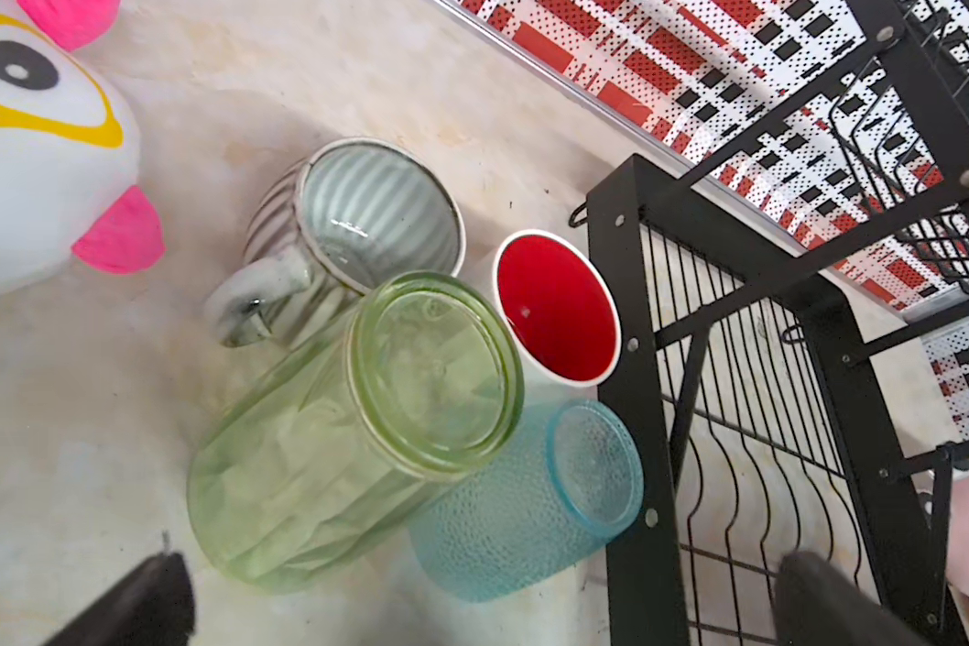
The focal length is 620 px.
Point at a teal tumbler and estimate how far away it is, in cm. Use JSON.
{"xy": [556, 493], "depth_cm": 24.7}
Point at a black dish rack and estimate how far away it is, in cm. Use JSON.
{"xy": [745, 394], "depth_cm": 49.5}
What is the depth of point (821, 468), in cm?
50.1
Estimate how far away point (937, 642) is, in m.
0.421
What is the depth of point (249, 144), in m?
0.353
